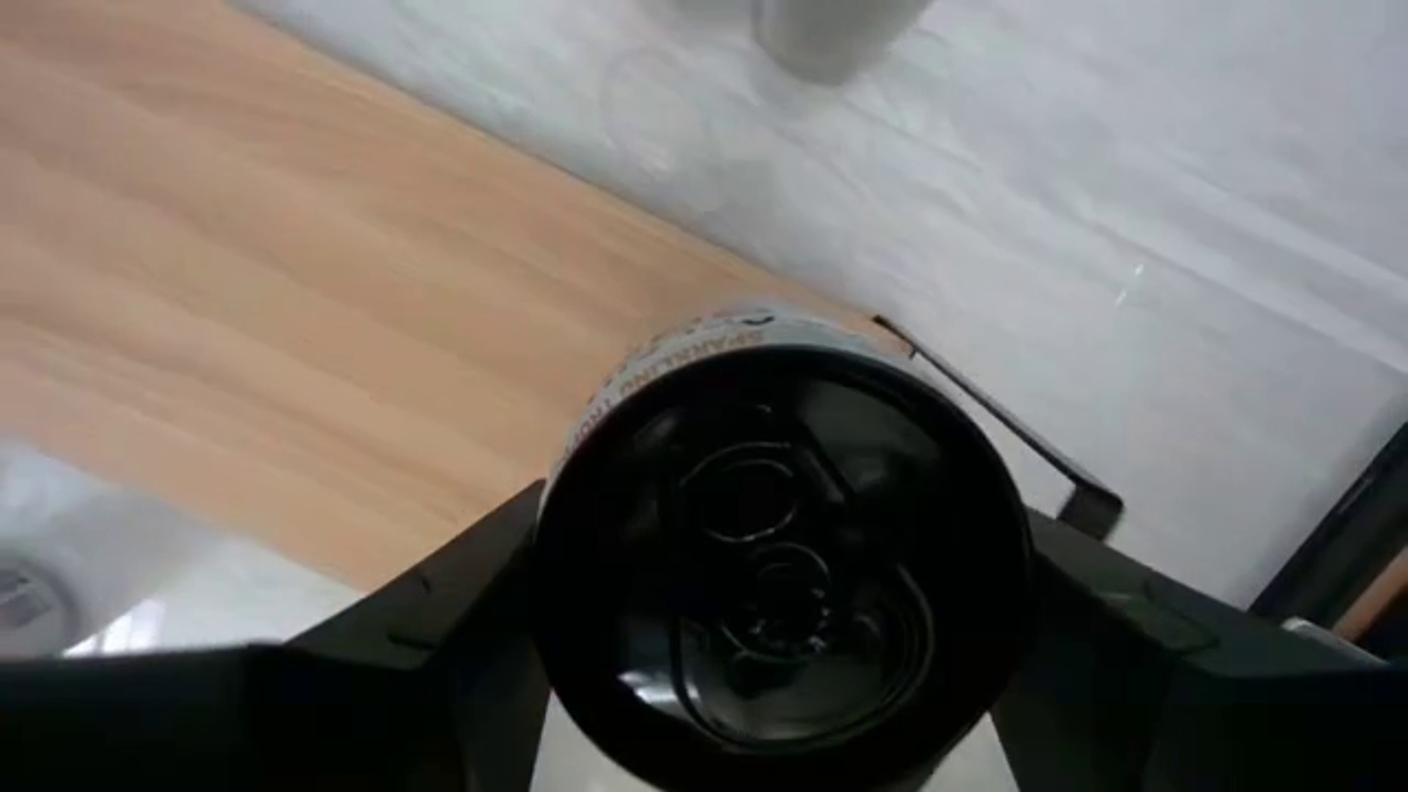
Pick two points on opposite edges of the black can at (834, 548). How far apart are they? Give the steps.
Physical size ≈ 5.8 cm
Opposite edges: (533, 548), (1028, 548)
Size in pixels = 1028 − 533 = 495 px
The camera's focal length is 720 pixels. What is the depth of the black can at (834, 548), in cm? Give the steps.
Depth = focal length × physical size / size in pixels = 720 × 5.8 / 495 = 8.4 cm
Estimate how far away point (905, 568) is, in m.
0.084
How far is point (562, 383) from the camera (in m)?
0.276
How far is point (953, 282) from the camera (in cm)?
30.4
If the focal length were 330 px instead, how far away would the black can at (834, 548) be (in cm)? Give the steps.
Depth = focal length × physical size / size in pixels = 330 × 5.8 / 495 = 3.9 cm
